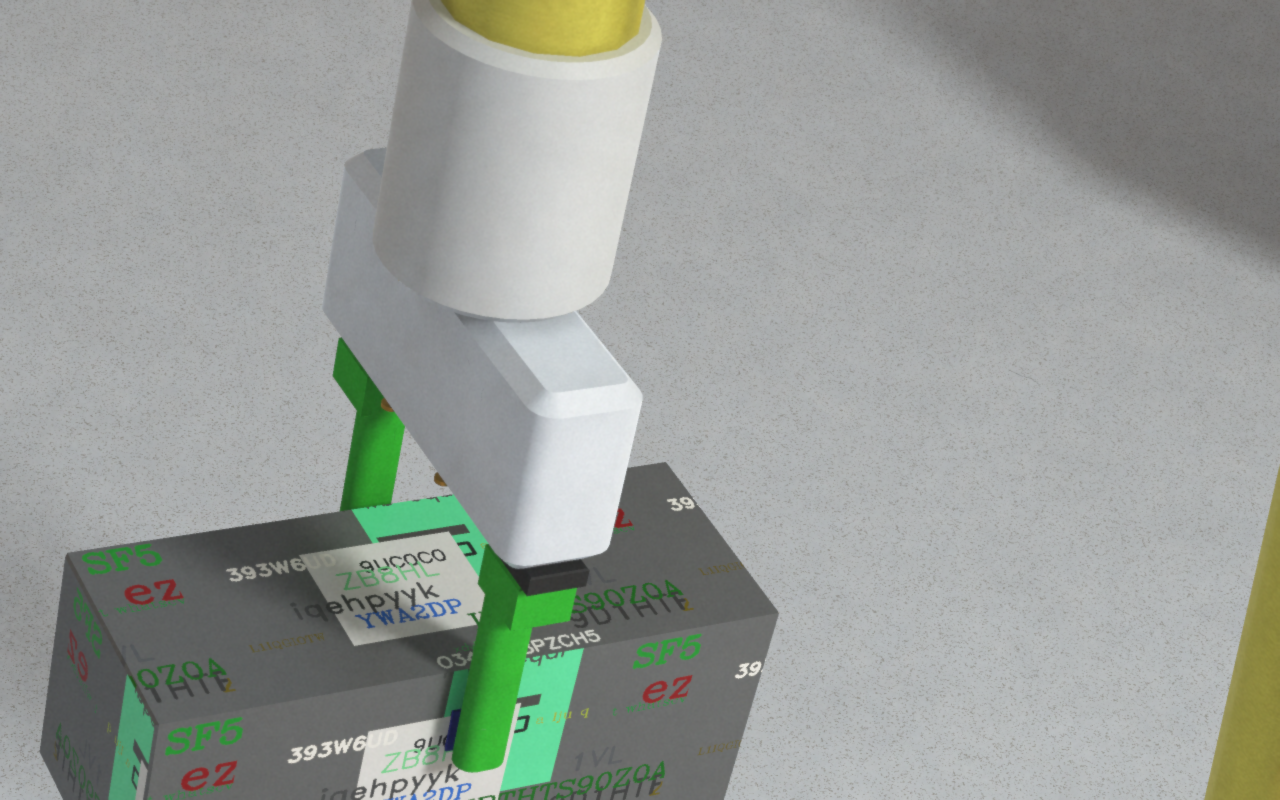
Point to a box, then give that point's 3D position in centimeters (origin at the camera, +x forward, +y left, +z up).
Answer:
(386,658), at (86.9, 6.7, -6.8)

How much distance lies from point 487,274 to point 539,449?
4.5 centimetres

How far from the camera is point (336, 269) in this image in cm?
88.8

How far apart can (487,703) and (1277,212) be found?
111.0 centimetres

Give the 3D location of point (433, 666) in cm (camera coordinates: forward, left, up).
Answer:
(87.1, 5.4, -7.0)

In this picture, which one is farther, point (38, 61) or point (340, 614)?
point (38, 61)

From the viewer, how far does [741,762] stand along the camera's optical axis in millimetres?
1402

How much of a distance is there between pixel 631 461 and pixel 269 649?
716 millimetres

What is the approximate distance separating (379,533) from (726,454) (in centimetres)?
68.8

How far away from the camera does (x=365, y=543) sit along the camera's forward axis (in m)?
0.906

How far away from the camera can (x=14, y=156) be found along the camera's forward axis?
67.08 inches

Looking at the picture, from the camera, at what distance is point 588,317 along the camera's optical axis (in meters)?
1.670

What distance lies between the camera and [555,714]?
0.901 meters

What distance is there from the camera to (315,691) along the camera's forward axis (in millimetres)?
853

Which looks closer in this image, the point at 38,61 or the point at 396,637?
the point at 396,637

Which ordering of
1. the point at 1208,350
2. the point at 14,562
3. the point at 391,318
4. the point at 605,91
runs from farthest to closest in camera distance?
the point at 1208,350, the point at 14,562, the point at 391,318, the point at 605,91

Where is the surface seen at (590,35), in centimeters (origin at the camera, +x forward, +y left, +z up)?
(78.2, 1.2, 8.6)

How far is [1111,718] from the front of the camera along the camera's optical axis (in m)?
1.470
